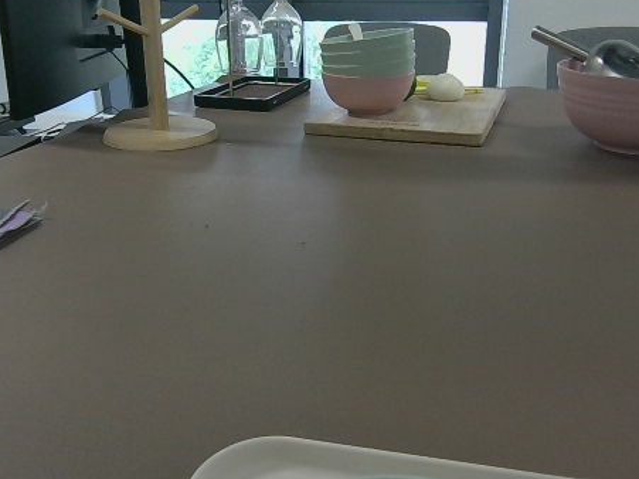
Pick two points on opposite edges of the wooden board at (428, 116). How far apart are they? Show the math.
Physical size ≈ 24.3 cm
Endpoints: (316, 116), (495, 116)
Apparent size = 495 - 316 = 179 px
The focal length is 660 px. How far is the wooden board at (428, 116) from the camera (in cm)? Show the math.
Depth = focal length × physical size / apparent size = 660 × 24.3 / 179 = 89.6 cm
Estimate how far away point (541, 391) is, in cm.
34.5
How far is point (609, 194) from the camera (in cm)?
63.7
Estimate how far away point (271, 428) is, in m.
0.320
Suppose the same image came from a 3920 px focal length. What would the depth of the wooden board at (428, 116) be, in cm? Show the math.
Depth = focal length × physical size / apparent size = 3920 × 24.3 / 179 = 532.2 cm
